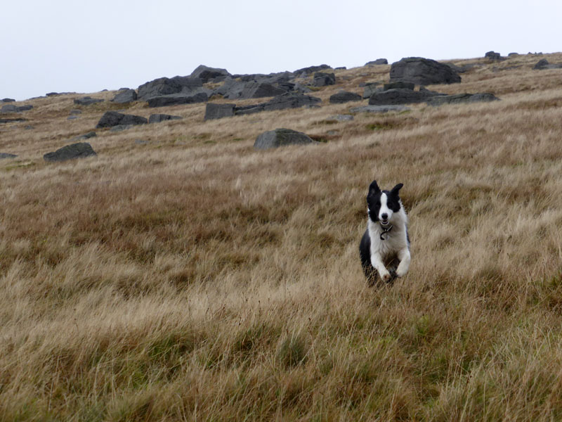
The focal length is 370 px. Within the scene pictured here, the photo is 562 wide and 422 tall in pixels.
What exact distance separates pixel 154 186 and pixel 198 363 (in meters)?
8.03

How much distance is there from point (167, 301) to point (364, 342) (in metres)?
2.16

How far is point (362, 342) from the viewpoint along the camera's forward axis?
2.63 m

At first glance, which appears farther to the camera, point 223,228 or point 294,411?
point 223,228

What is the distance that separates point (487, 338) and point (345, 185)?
6.60 meters

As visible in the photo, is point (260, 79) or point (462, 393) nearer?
point (462, 393)

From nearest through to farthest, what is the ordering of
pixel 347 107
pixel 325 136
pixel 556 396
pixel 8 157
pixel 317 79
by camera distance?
pixel 556 396, pixel 325 136, pixel 8 157, pixel 347 107, pixel 317 79

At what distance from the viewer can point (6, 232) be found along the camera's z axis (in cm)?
638

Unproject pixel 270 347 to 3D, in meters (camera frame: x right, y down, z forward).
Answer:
(-0.07, 0.96, 2.61)

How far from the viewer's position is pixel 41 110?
214 feet

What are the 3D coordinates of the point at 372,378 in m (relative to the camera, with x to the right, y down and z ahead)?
(0.57, 1.03, 2.28)

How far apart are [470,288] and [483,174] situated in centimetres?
611

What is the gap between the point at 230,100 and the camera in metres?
55.9

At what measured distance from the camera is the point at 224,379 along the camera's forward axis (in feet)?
7.17

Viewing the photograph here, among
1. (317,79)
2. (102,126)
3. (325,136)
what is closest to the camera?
(325,136)

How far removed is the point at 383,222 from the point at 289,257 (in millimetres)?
2152

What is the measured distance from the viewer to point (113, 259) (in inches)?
215

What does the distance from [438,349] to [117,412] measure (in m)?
2.05

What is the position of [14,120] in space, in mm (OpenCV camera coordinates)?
(-38195, -12933, 52656)

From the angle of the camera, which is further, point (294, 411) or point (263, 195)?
point (263, 195)

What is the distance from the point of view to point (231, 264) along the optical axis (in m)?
5.50

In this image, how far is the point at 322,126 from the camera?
22734 mm

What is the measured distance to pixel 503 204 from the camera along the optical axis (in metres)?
6.66
